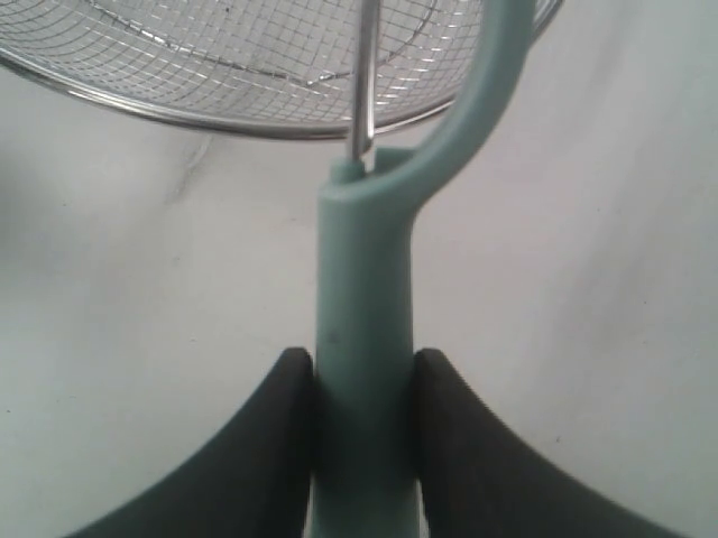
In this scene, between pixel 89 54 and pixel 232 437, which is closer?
pixel 232 437

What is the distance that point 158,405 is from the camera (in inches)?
9.78

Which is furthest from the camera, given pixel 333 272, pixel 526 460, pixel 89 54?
pixel 89 54

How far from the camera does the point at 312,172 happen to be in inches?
10.07

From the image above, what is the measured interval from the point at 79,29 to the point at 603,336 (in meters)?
0.279

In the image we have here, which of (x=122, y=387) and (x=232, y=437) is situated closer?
(x=232, y=437)

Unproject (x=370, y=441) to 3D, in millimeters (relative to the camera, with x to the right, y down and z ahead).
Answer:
(2, 37, 106)

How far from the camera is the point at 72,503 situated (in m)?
0.245

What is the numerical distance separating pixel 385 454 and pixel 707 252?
0.690 ft

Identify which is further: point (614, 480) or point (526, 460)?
point (614, 480)

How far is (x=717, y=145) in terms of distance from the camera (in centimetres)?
25.3

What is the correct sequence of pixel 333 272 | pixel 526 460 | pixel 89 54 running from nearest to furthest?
pixel 526 460, pixel 333 272, pixel 89 54

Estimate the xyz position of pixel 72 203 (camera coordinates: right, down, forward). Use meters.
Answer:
(-0.131, -0.019, 0.256)

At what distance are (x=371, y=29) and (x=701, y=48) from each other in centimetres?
15.2

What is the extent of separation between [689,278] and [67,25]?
30.7 centimetres

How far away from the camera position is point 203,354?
25.0 cm

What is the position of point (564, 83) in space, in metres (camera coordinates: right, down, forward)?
(0.096, -0.075, 0.258)

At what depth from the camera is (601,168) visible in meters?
0.254

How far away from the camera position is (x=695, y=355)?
0.245 m

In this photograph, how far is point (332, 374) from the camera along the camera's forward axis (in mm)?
108

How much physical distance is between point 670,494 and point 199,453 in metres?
0.236

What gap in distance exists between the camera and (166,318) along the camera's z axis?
9.89 inches

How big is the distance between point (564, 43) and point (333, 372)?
217 millimetres
